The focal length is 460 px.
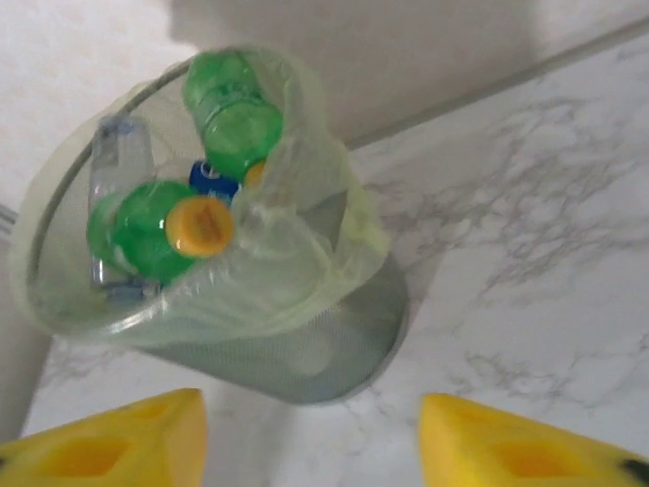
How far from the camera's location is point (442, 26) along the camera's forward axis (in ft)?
1.815

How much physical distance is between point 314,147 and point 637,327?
32.0cm

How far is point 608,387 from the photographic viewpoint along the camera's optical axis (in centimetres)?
37.9

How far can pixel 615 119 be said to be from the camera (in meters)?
0.499

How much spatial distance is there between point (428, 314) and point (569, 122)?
27.3 centimetres

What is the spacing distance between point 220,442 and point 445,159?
1.424ft

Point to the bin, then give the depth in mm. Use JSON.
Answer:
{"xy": [287, 351], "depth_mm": 363}

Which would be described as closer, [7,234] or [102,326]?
[102,326]

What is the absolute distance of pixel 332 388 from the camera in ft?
1.467

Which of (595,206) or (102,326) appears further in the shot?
(595,206)

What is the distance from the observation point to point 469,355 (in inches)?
17.46

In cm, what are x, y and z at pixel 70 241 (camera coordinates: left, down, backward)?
(22.6, -0.2, -39.7)

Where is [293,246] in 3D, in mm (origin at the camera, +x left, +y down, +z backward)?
(20, 2, -283)

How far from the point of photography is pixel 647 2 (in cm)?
54.1

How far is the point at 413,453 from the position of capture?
1.382ft

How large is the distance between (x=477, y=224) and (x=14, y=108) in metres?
0.646

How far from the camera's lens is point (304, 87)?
0.968 feet

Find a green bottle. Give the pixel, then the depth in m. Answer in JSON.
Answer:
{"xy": [153, 229], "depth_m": 0.286}
